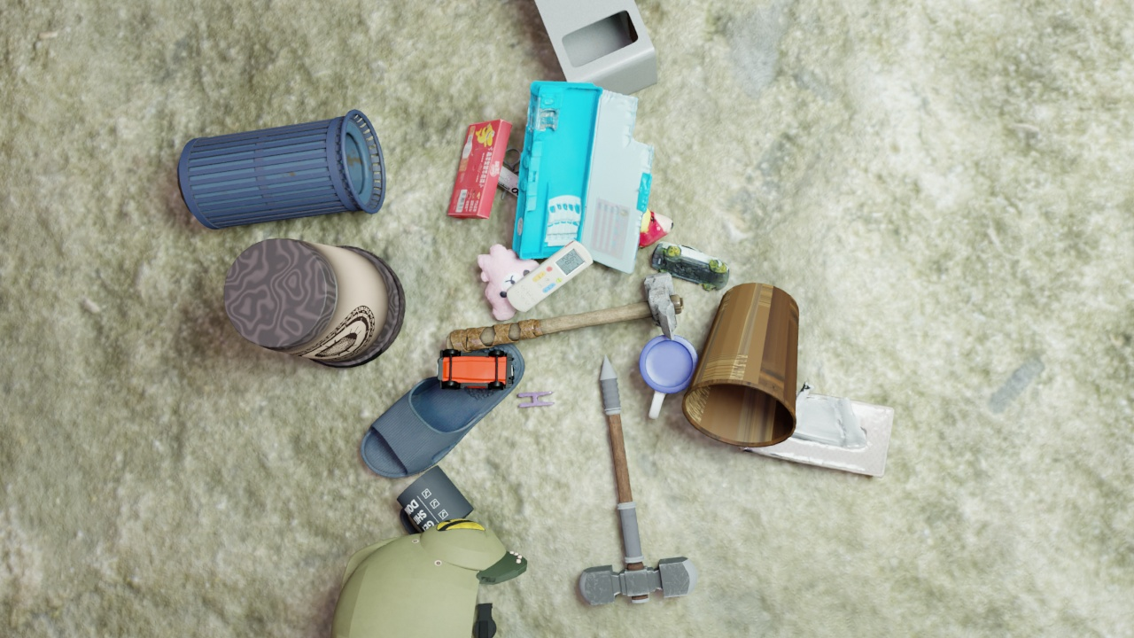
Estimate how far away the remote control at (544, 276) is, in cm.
105.9
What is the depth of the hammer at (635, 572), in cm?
107.8
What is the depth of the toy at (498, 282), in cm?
110.2
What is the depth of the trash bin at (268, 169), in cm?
111.9
